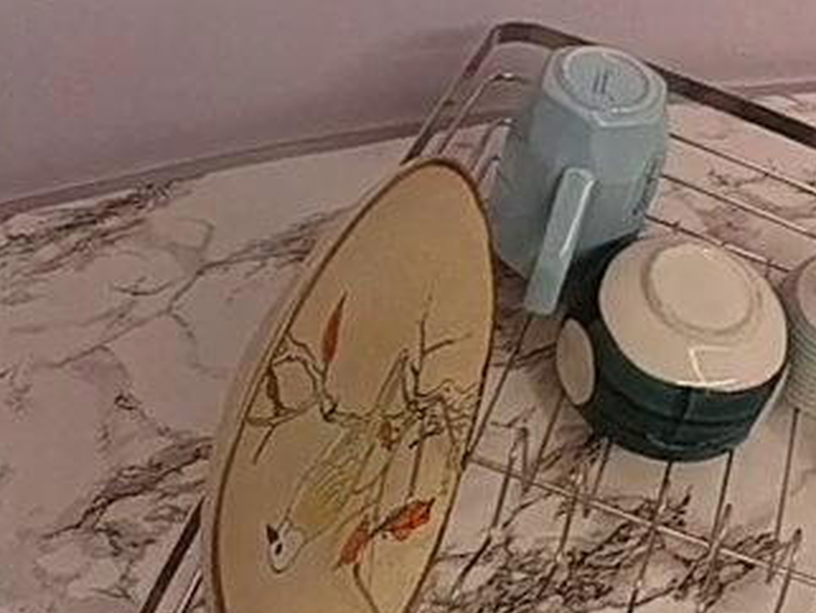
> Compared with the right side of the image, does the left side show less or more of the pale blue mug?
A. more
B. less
B
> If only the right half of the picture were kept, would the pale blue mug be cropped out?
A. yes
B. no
B
